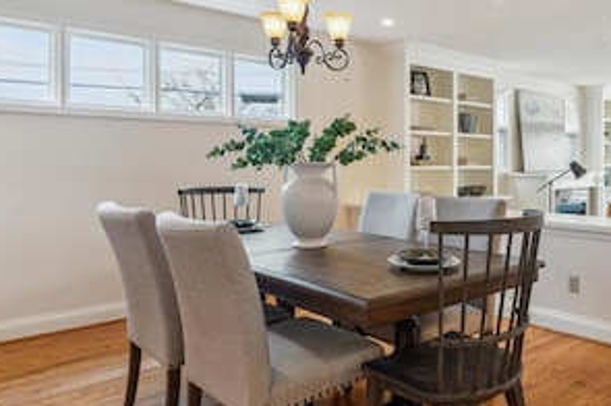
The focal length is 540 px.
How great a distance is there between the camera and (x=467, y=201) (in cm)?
282

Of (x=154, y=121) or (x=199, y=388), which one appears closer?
(x=199, y=388)

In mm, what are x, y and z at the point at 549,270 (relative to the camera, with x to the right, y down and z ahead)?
(1702, 468, 3543)

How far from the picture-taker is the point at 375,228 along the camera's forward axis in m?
3.42

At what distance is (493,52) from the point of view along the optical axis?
5.57 metres

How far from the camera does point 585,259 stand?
3.30 m

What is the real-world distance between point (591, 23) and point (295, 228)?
10.9ft

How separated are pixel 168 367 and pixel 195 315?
51 centimetres

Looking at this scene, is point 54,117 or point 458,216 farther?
point 54,117

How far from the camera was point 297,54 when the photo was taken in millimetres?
2830

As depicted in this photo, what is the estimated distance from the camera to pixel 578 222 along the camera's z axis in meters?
3.37

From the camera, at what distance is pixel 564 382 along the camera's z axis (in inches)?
109

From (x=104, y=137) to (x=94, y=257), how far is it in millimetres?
858

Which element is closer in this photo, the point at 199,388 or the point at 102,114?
the point at 199,388

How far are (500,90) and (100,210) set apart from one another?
5199 mm

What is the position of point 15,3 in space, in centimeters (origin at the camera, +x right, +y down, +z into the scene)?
(-182, -133, 394)

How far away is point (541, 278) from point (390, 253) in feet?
5.32

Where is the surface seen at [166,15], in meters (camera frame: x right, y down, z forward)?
(-1.01, -1.47, 4.44)

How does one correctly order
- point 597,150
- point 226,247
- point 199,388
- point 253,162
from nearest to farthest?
point 226,247 < point 199,388 < point 253,162 < point 597,150

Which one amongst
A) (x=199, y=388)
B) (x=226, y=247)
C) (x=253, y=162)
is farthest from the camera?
(x=253, y=162)

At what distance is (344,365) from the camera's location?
82.3 inches

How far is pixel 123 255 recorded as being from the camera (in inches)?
103

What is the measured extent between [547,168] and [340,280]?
578cm
